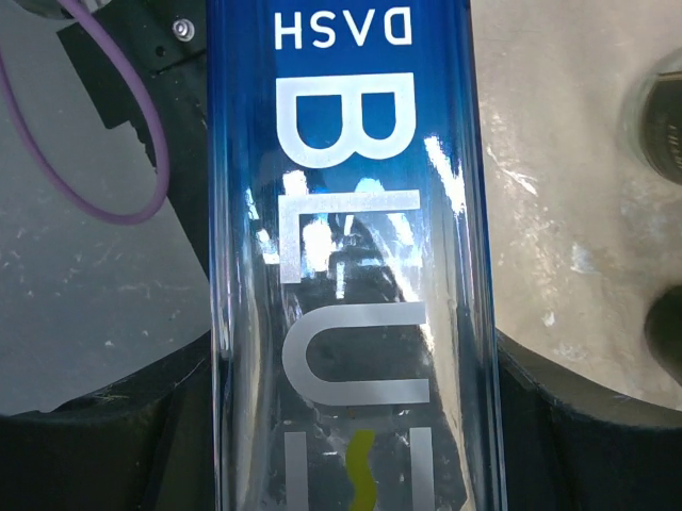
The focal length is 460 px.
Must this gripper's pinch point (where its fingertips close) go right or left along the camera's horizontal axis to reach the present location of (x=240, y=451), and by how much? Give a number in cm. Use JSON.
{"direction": "left", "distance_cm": 2.6}

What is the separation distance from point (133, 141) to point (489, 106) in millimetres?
239

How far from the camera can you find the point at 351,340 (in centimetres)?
9.4

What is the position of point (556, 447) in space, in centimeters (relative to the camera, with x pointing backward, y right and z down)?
(-9.4, 4.6, 4.1)

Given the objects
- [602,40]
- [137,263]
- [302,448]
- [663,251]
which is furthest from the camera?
[137,263]

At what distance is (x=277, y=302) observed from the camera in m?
0.095

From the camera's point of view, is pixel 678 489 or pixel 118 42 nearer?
pixel 678 489

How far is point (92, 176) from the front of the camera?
0.333 meters

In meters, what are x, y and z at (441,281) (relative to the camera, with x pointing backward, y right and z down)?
(-0.095, 0.021, 0.005)

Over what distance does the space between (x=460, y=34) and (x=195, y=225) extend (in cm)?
26.8

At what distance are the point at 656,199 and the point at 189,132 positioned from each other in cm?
31.3

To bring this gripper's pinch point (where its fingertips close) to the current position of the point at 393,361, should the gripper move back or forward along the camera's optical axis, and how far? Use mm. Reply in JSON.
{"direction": "back", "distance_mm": 54}

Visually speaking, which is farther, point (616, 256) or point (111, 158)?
point (111, 158)

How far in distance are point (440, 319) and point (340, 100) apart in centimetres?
5.0

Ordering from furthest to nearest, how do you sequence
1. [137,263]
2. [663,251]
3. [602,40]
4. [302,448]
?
[137,263]
[663,251]
[602,40]
[302,448]

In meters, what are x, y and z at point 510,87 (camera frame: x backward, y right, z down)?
(-0.287, 0.107, -0.106)

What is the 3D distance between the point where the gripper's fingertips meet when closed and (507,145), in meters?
0.207

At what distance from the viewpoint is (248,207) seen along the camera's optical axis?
0.319 feet

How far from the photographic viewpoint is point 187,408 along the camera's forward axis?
102 millimetres

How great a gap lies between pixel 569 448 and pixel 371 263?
0.178 ft

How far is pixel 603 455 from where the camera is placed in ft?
0.251

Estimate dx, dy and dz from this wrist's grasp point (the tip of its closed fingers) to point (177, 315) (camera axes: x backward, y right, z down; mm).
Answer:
(-207, -129, 17)

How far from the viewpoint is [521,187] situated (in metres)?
0.303

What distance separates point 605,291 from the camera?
1.028ft

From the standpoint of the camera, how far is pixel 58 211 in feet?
1.131

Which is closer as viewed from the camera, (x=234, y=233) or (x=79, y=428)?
(x=79, y=428)

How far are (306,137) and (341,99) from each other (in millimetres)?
11
